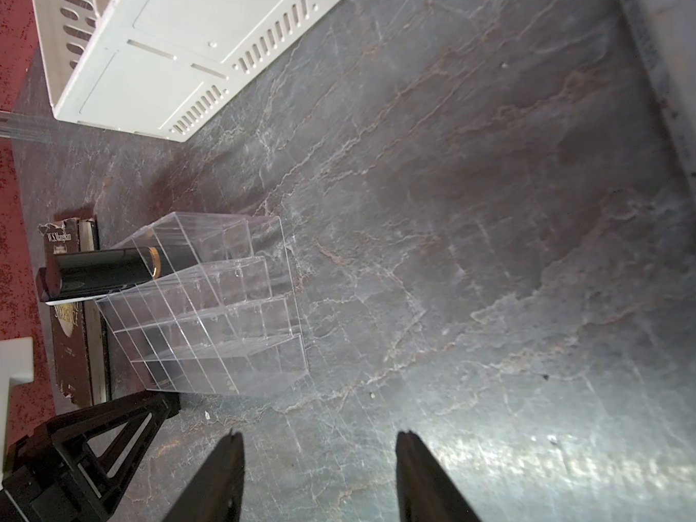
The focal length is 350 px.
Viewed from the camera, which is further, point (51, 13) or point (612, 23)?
point (51, 13)

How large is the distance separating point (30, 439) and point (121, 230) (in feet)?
0.627

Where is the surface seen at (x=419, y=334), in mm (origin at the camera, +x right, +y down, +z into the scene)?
(34, 34, 175)

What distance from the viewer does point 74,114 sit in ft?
0.649

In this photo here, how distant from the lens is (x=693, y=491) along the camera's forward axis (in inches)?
5.05

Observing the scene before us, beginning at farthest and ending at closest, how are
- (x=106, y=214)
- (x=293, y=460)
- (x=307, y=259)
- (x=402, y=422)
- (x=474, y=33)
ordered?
(x=106, y=214), (x=293, y=460), (x=307, y=259), (x=402, y=422), (x=474, y=33)

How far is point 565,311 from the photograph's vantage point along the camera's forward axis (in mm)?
143

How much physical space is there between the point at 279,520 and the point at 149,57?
28.9cm

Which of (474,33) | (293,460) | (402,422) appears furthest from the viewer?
(293,460)

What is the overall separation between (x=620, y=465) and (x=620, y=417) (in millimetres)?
17

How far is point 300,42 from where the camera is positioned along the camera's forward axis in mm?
198

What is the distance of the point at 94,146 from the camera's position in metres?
0.366

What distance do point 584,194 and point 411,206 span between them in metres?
0.066

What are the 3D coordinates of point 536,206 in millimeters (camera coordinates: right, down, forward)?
(73, -20, 144)

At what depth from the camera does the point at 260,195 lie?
227 millimetres

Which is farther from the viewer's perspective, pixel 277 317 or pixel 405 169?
pixel 277 317

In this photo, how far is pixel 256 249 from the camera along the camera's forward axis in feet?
0.766

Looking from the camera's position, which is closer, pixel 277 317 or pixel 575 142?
pixel 575 142

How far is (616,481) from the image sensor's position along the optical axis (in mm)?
139

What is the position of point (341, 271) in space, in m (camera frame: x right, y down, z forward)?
(-0.005, 0.005, 0.197)

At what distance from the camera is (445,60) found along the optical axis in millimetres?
157

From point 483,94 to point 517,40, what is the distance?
0.067 ft

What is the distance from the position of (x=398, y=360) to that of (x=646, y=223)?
0.361ft
